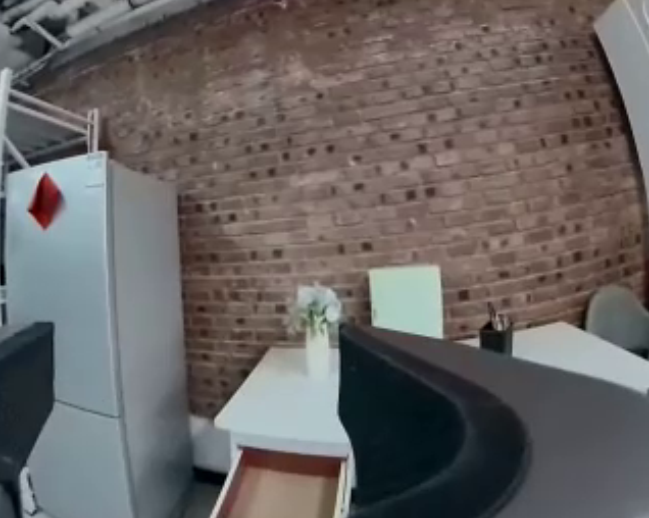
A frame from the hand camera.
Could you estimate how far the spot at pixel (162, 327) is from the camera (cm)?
110.5 centimetres
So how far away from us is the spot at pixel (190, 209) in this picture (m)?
1.308 metres
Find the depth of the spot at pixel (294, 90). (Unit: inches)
48.7 inches
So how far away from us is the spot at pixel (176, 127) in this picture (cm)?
126.1 centimetres
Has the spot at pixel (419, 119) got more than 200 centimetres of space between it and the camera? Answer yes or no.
no
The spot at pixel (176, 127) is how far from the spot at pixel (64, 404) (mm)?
1267 millimetres
